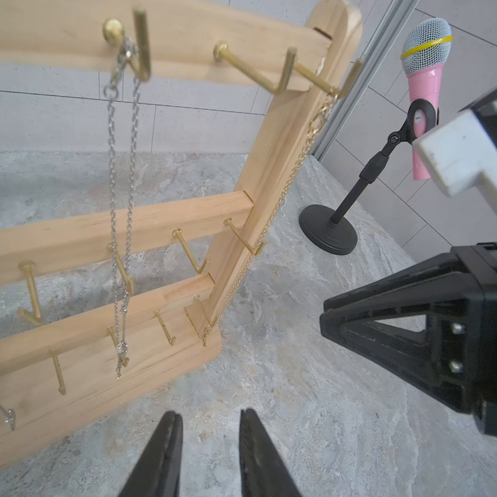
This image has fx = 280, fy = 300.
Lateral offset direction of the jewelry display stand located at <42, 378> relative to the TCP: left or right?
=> left
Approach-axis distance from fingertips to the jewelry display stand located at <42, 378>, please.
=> 4.2 inches
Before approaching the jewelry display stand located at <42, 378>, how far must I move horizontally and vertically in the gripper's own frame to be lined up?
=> 5.7 inches to the left, 4.1 inches down
